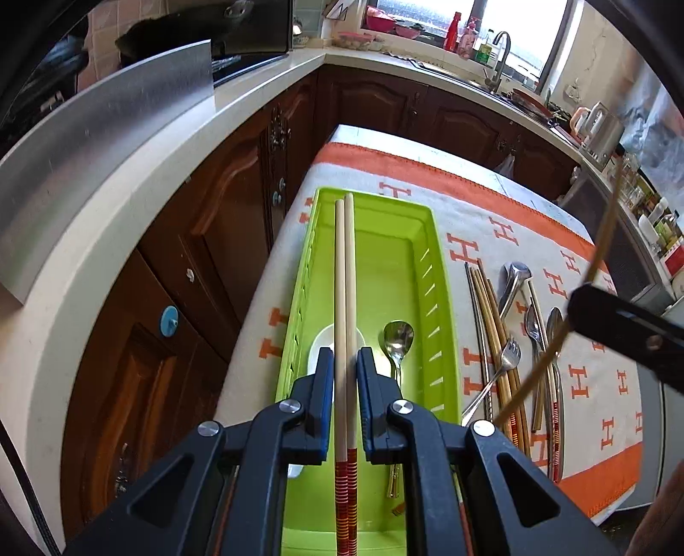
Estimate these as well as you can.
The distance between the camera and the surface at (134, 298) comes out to 0.193m.
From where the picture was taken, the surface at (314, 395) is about 0.087m away.
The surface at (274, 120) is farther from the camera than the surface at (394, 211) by 0.181m.
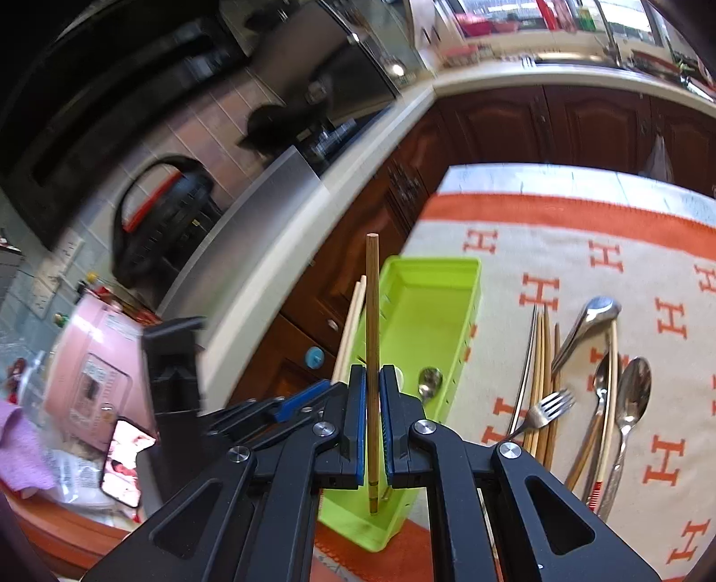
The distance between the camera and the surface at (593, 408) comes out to 0.177m.
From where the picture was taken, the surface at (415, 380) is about 0.286m away.
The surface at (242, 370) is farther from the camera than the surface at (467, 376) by 0.073m.
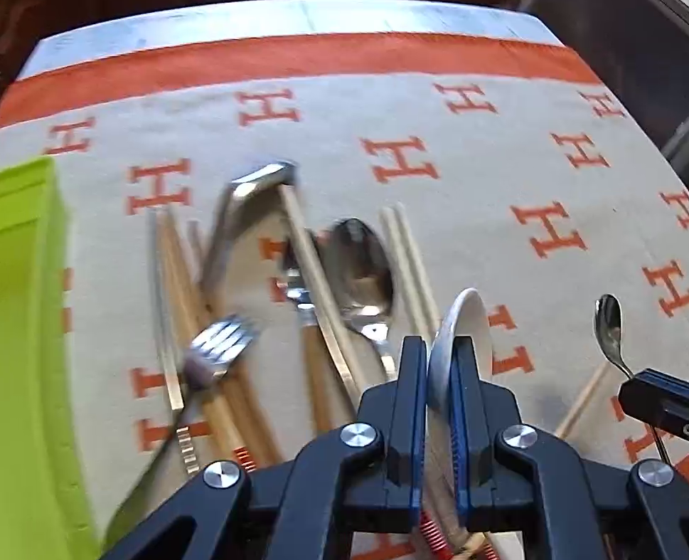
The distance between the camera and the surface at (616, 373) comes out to 0.236m.
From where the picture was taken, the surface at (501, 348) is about 0.243m away.
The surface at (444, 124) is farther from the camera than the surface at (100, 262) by 0.087m.
